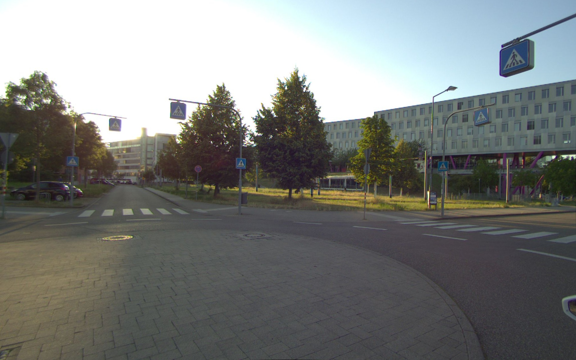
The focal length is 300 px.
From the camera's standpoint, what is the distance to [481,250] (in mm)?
7637

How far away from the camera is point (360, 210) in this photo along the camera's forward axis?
19.0 metres

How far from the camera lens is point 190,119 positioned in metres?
28.8

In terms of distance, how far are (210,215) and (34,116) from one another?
39.4ft

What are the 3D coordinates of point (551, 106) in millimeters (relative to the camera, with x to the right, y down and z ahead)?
(65728, -17642, 73306)

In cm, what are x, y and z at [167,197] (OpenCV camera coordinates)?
(-1182, 162, 2911)

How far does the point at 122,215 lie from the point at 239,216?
5.76 m

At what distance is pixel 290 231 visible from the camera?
10430 mm

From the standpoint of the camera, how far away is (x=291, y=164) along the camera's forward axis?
22.9 meters

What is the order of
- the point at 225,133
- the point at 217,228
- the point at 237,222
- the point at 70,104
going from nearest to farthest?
1. the point at 217,228
2. the point at 237,222
3. the point at 70,104
4. the point at 225,133

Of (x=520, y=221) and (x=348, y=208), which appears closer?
(x=520, y=221)

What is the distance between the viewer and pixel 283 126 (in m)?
23.9

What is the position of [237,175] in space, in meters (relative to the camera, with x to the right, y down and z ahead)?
(-5.55, -0.47, 32.57)

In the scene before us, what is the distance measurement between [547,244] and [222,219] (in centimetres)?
1209

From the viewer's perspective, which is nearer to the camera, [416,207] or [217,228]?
[217,228]

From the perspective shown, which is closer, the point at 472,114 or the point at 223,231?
the point at 223,231

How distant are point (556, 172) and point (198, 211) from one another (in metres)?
57.7

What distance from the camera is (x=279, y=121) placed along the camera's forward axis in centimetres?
2406

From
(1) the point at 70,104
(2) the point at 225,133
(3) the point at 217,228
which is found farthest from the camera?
(2) the point at 225,133

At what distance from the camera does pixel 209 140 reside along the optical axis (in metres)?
28.9

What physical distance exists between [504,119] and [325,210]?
278 ft

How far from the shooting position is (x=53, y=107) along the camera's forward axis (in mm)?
18370

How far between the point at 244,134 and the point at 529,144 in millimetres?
80681
